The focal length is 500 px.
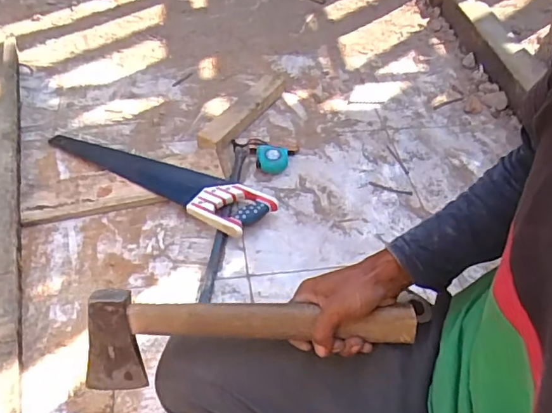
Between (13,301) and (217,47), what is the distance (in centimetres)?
91.8

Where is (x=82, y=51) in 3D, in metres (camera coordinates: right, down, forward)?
(-0.565, -0.451, 1.465)

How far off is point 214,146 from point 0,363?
599 millimetres

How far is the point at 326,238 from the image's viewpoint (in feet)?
3.357

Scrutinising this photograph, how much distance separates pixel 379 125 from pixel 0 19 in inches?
47.05

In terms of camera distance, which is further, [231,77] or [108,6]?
[108,6]

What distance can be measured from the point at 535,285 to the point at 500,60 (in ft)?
4.377

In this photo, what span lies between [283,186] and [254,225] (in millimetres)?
135

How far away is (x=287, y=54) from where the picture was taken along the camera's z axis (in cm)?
146.5

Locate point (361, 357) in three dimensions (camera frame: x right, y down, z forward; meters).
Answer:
(0.091, 0.162, 0.540)

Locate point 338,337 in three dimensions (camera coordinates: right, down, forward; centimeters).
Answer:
(6.4, 13.5, 51.8)

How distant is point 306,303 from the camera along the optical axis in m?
0.527

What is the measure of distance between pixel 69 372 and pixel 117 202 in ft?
1.139

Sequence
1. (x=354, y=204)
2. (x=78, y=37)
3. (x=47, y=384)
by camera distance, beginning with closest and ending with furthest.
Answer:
(x=47, y=384) < (x=354, y=204) < (x=78, y=37)

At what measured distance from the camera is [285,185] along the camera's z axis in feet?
3.663

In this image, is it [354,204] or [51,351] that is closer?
[51,351]

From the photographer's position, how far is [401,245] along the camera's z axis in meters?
0.516

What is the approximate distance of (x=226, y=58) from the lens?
4.686 ft

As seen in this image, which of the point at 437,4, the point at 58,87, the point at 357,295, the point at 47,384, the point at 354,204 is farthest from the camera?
the point at 437,4

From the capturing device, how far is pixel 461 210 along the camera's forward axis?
1.688ft

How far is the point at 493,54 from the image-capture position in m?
1.478

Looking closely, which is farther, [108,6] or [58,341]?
[108,6]

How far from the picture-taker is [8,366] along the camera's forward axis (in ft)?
2.476
